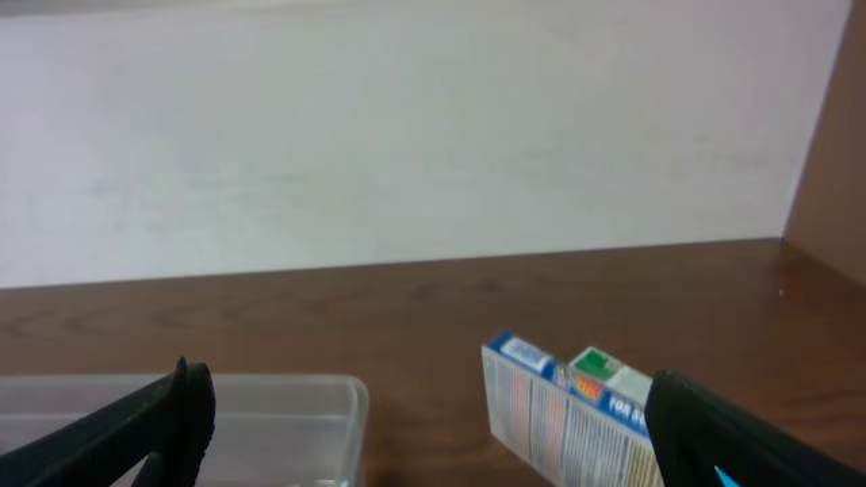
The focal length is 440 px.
Depth aside, aligning with the container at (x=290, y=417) needs a move of 103mm left and 180mm down.
The axial distance from the jaws to the container is 167mm.
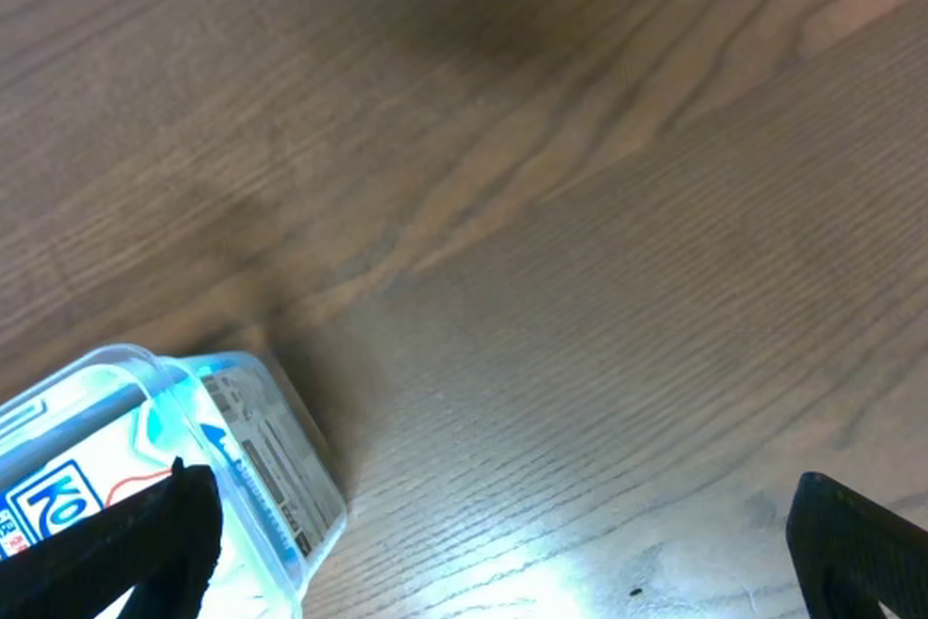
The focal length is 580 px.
The axial distance from the jaws to the container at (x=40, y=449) is 152mm.
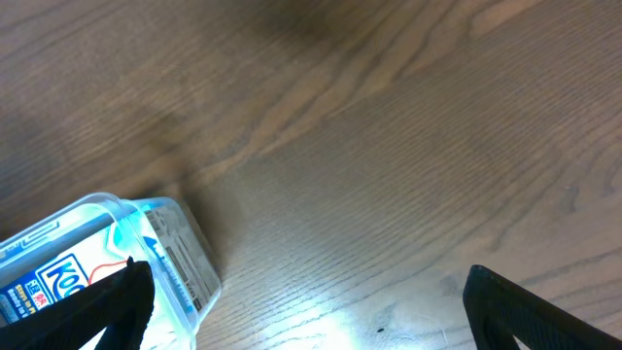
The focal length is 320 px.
The axial distance from the jaws to the container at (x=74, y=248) is 153mm.
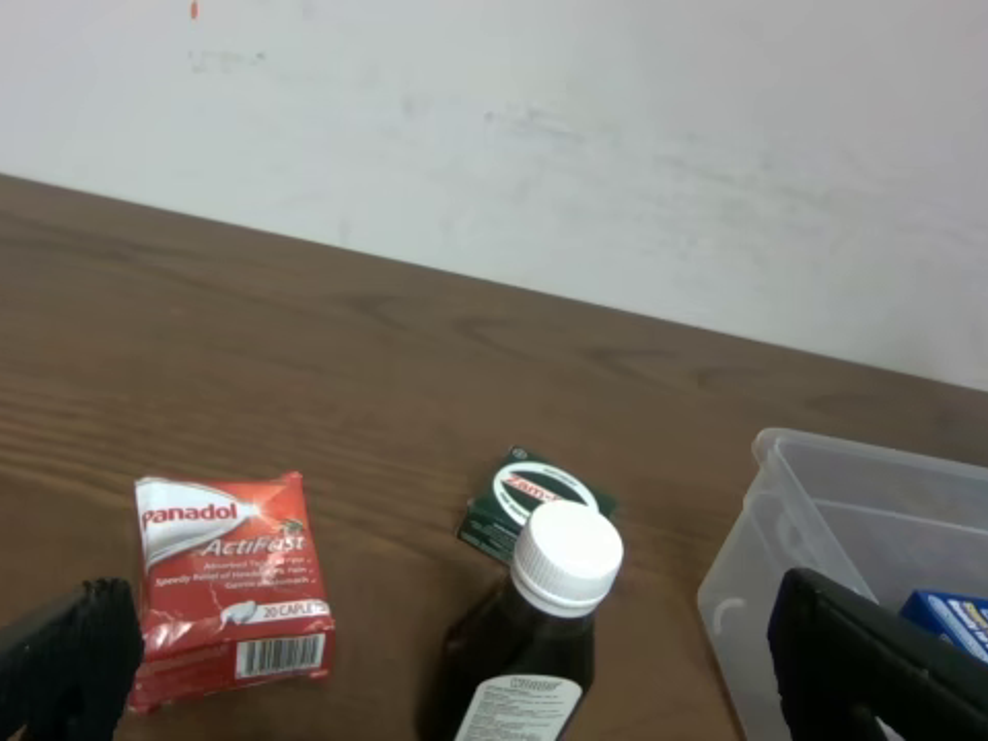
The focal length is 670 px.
The axial distance from the jaws to the container at (x=898, y=521) is 180mm.
